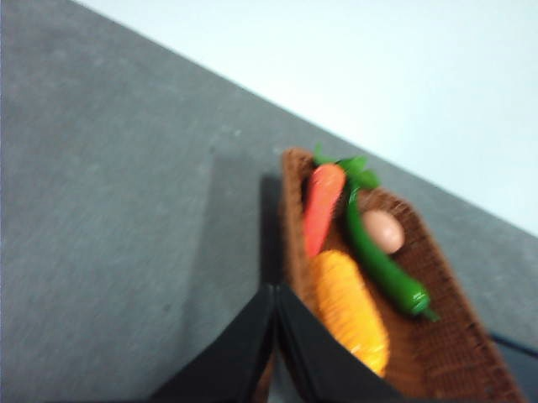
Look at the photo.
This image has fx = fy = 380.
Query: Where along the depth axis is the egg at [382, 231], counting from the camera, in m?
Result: roughly 0.439 m
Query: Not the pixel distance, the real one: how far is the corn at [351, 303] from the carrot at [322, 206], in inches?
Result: roughly 5.5 in
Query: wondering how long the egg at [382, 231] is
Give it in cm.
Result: roughly 5.6 cm
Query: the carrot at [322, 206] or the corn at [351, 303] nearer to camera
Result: the corn
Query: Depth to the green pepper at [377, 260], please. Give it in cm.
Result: roughly 40.3 cm
